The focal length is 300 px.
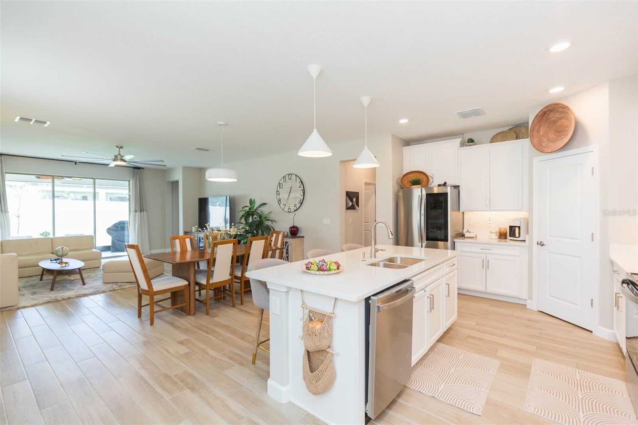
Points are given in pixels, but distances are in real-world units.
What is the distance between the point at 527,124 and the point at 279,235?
4.16 metres

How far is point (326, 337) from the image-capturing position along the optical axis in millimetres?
1846

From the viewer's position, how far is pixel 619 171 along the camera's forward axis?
3014 millimetres

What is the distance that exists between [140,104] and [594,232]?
5.32m

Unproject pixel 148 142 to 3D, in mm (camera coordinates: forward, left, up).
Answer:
(5645, 3224, 1321)

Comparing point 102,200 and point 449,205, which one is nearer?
point 449,205

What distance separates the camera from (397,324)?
2.04m

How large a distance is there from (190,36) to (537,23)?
2.46m

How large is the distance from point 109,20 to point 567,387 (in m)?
4.23

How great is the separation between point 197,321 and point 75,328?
53.0 inches

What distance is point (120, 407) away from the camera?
6.81ft

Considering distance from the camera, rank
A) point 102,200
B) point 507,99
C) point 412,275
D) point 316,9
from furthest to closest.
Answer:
point 102,200 > point 507,99 > point 412,275 > point 316,9

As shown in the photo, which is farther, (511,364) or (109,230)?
(109,230)

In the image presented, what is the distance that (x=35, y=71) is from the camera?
273 centimetres

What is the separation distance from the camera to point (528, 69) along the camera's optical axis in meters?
2.76

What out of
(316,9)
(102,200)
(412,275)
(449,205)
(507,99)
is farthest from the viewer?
(102,200)

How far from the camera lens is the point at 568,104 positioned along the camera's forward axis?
346 cm

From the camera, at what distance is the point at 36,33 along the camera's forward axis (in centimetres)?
215

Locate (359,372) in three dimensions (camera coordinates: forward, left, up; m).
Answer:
(1.80, -0.24, -0.96)

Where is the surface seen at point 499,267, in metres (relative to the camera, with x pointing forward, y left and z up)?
(4.31, -2.60, -0.79)

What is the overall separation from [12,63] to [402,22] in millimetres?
3247

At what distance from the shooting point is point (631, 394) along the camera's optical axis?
6.84ft

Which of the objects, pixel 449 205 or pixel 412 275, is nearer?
pixel 412 275
